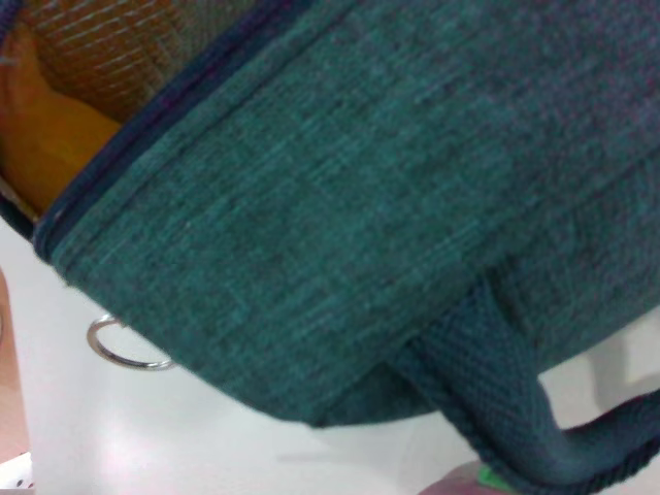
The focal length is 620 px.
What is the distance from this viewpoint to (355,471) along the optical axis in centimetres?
25.3

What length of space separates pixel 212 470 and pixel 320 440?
0.05 metres

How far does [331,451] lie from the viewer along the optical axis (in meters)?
0.26

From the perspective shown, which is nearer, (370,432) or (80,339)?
(370,432)

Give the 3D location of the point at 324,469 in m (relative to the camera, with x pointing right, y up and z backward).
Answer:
(-0.005, -0.090, -0.256)

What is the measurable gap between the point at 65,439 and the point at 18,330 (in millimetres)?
63

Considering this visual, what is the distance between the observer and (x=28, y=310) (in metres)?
0.31

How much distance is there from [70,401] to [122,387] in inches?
1.03

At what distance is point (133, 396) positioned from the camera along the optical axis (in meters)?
0.29

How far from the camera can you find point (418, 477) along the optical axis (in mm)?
247

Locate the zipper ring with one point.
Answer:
(124,347)

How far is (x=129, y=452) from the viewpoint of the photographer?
0.28m

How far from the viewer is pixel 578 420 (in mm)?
243

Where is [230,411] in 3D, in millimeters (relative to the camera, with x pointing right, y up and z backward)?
(-46, -70, -273)

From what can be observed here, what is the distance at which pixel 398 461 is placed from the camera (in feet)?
0.82

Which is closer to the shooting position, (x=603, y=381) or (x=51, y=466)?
(x=603, y=381)

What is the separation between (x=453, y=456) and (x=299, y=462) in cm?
6.3
